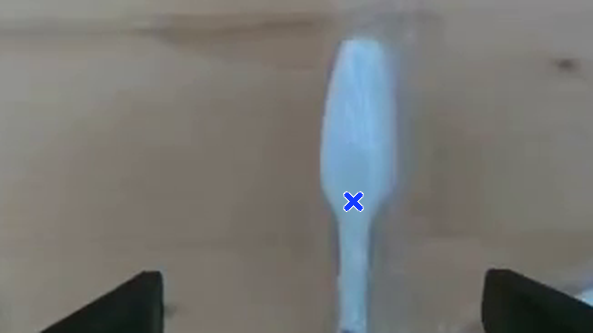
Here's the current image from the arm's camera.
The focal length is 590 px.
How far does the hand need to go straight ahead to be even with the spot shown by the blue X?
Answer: About 0.016 metres.
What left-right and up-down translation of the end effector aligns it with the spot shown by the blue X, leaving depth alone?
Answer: 0.008 metres to the right / 0.012 metres up.
